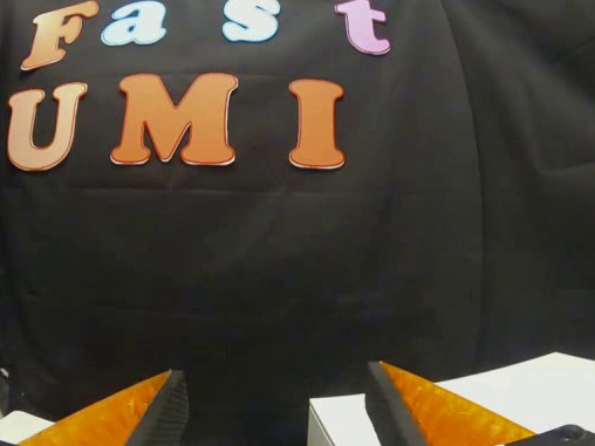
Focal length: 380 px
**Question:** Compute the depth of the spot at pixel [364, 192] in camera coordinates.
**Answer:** Approximately 43.5 inches

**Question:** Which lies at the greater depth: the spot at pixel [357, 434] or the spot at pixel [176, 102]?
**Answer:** The spot at pixel [176, 102]

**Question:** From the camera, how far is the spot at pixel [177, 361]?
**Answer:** Approximately 40.5 inches

